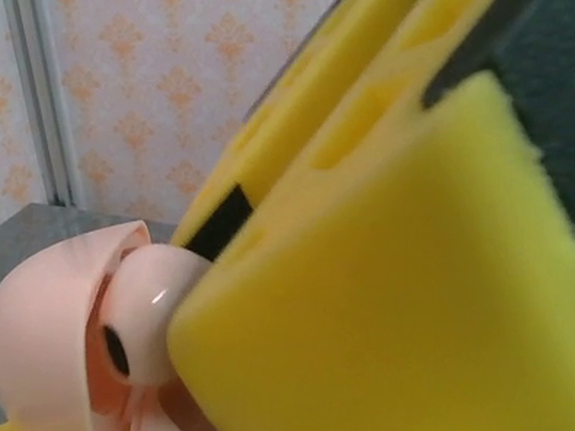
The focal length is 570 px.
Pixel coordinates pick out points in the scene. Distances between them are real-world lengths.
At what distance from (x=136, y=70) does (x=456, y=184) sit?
704 millimetres

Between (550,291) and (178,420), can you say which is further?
(178,420)

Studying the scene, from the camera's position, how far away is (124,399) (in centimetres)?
6.2

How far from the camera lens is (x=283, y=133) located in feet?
0.270

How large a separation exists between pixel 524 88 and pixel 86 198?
0.830 metres

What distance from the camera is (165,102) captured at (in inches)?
27.55

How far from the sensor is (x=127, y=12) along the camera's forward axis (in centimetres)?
65.3

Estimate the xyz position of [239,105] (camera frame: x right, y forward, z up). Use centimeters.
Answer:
(-5.8, 67.6, 13.1)

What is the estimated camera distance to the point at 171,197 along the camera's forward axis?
768 millimetres

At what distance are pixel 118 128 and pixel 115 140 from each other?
1.8 cm

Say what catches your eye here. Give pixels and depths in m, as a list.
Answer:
- lid (42, 345): 0.053 m
- earbud (149, 309): 0.060 m

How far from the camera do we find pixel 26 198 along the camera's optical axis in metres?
0.753

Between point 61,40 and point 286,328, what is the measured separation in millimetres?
744

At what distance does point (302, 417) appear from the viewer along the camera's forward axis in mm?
51

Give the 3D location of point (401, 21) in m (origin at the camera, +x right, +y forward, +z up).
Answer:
(0.017, 0.086, 0.029)

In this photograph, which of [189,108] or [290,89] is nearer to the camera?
[290,89]

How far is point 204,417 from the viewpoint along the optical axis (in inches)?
2.42
